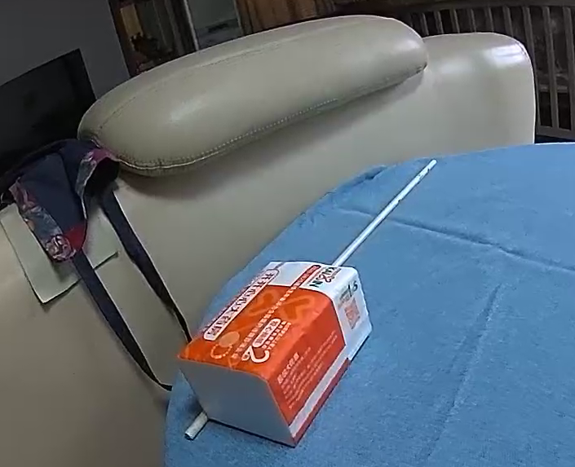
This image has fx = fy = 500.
**Question:** Let me know the depth of the long thin white stick located at (382, 215). Roughly is fine.
**Answer:** Approx. 620mm

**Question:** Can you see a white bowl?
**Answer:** No

**Question:** Not the pixel distance, the real one: how far is the spot at (164, 165) from the spot at (71, 21)? Roughly is fine.
**Answer:** Approx. 4093mm

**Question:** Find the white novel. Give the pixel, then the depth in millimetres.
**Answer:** I don't see a white novel.

**Question:** Is the spot at (188, 23) at a shallower depth than the spot at (372, 91)?
**Answer:** No

